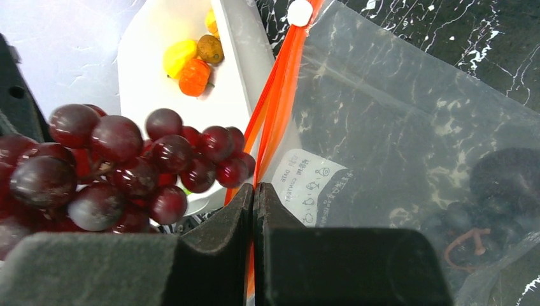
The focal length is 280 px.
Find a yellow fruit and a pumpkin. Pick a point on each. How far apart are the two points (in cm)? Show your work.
Yellow fruit: at (181, 52), depth ≈ 58.8 cm
Pumpkin: at (195, 71), depth ≈ 55.5 cm
Gap in the image plane ≈ 6.5 cm
Depth gap = 58.8 - 55.5 = 3.3 cm
Straight-line distance = sqrt(gap in the image plane^2 + depth gap^2) = sqrt(6.5^2 + 3.3^2) = 7.3 cm
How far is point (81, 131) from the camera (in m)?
0.11
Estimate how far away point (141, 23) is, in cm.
54.9
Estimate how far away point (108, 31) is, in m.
0.58
